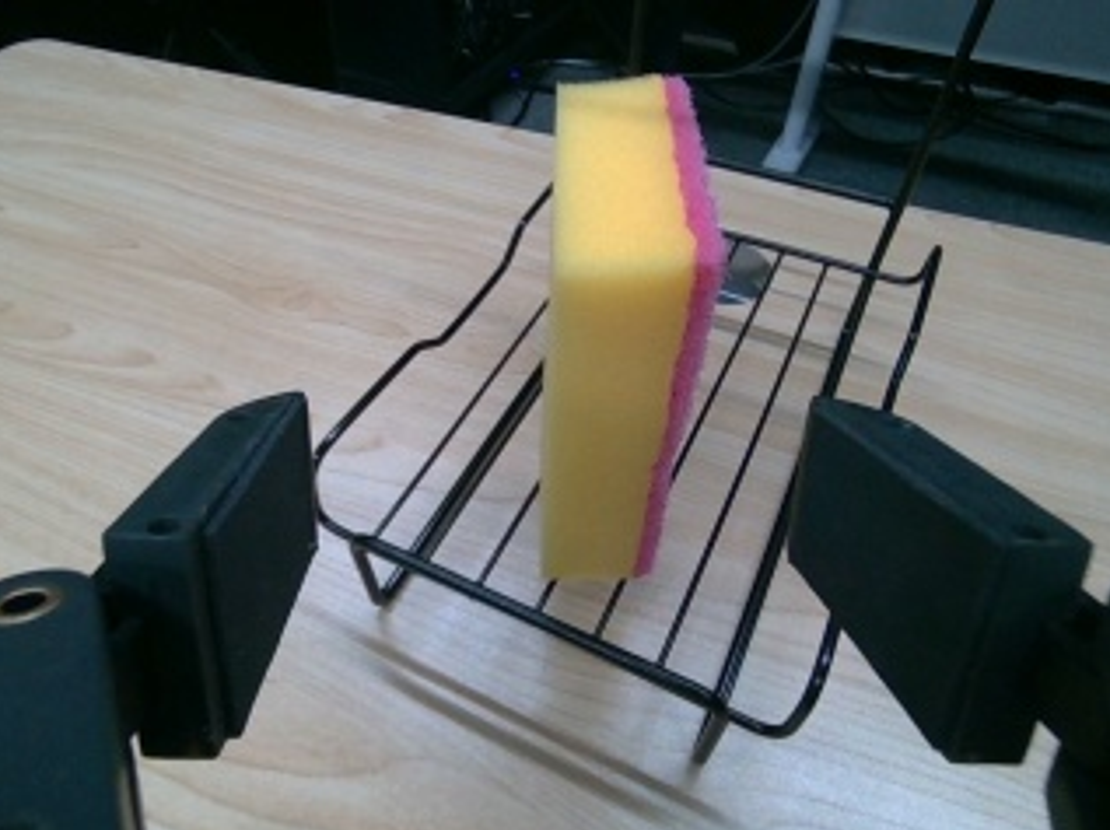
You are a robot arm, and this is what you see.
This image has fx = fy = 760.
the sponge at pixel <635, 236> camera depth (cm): 13.4
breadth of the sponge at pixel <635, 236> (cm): 2.8
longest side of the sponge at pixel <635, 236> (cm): 12.2
